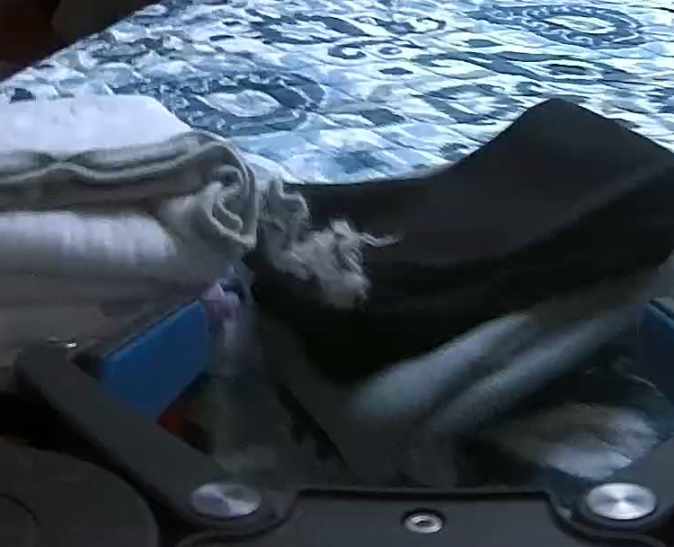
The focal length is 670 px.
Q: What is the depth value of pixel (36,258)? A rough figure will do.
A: 25 cm
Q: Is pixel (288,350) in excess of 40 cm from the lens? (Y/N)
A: N
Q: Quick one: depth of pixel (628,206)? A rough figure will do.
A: 31 cm
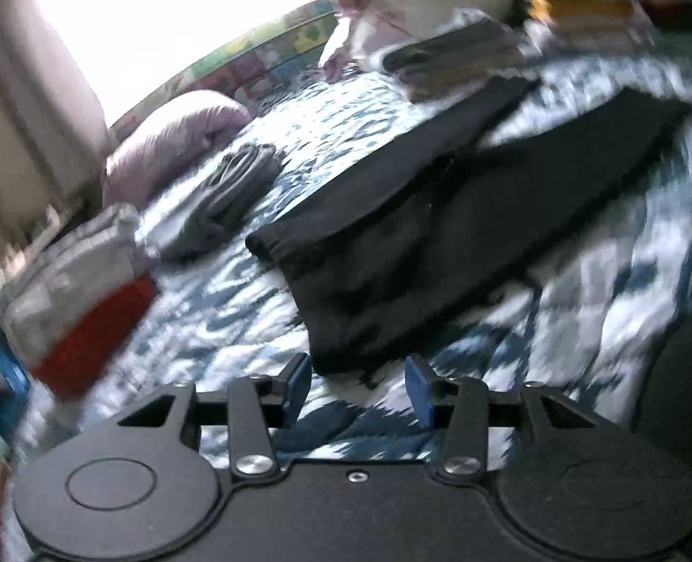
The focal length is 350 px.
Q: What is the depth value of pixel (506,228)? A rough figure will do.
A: 20 cm
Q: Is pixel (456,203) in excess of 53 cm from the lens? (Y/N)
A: N
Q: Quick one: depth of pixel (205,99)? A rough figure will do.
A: 115 cm
